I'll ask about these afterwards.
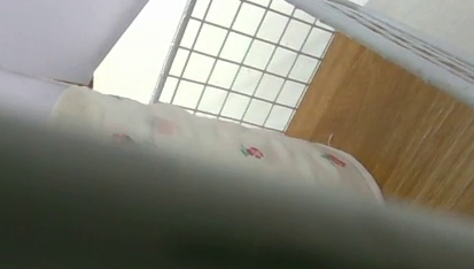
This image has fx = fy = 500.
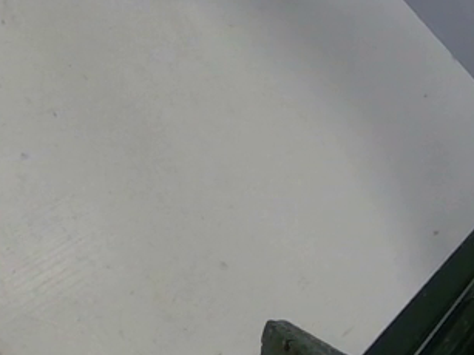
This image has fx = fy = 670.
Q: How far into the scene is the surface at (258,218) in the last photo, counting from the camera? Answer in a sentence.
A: Measured from the camera, the surface at (258,218) in the last photo is 0.429 m away.
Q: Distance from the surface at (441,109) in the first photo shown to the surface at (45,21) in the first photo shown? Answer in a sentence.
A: A straight line from the surface at (45,21) in the first photo shown to the surface at (441,109) in the first photo shown would be 0.447 m long.
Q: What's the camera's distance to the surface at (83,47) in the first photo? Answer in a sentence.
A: The depth of the surface at (83,47) in the first photo is 0.570 m.
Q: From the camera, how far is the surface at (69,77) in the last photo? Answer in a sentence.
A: The depth of the surface at (69,77) in the last photo is 0.401 m.
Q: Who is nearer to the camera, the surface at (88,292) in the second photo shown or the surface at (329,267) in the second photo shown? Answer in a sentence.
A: Of the surface at (88,292) in the second photo shown and the surface at (329,267) in the second photo shown, the camera is closer to the surface at (88,292) in the second photo shown.
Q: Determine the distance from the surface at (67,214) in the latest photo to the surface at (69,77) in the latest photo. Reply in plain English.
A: Straight-line distance, the surface at (67,214) in the latest photo to the surface at (69,77) in the latest photo: 0.096 m.
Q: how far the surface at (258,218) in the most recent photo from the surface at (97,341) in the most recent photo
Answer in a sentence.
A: The surface at (97,341) in the most recent photo lies at a distance from the surface at (258,218) in the most recent photo of about 0.145 m.
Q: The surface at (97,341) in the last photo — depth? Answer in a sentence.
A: By my estimate, the surface at (97,341) in the last photo is 0.321 m from the camera.
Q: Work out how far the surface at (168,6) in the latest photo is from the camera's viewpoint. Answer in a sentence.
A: Along the camera's viewing axis, the surface at (168,6) in the latest photo is 0.487 m out.
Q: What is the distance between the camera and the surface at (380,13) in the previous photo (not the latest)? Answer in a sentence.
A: The z-distance from the camera to the surface at (380,13) in the previous photo (not the latest) is 0.236 m.
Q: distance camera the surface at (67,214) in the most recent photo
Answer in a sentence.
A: From the lens, the surface at (67,214) in the most recent photo is about 0.349 m away.
